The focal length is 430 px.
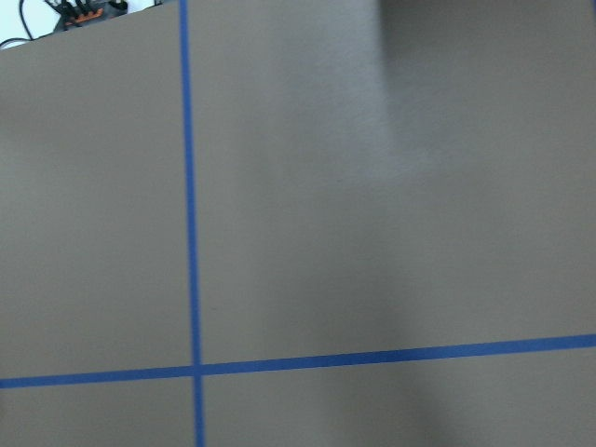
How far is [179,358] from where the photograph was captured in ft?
1.384

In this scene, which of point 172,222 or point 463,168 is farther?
point 172,222

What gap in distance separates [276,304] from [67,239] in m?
0.248

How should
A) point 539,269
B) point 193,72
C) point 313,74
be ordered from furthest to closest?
1. point 193,72
2. point 313,74
3. point 539,269

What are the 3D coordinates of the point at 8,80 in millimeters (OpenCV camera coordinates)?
(-354, -173, 522)

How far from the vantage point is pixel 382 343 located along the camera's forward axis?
378 millimetres

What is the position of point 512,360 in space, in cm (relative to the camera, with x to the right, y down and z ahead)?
(17.5, 11.4, 35.3)

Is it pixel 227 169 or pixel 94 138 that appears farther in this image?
pixel 94 138

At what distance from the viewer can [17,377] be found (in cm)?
46.4

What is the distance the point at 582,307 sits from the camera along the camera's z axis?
1.134ft

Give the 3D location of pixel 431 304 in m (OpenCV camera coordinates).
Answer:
(0.115, 0.072, 0.373)

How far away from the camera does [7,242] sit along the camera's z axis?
1.608 feet

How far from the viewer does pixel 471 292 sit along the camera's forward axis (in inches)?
14.42

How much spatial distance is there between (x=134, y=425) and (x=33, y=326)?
6.27 inches

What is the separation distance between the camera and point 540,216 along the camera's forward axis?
1.186 feet

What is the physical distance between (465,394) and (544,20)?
1.096 ft

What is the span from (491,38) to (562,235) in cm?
18.6

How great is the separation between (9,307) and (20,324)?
25 millimetres

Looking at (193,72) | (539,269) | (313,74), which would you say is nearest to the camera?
(539,269)

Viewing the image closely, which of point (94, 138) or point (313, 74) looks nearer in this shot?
point (313, 74)

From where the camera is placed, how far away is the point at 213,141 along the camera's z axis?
44.5cm

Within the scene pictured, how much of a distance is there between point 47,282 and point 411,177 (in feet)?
1.313

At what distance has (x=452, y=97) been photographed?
1.288 feet
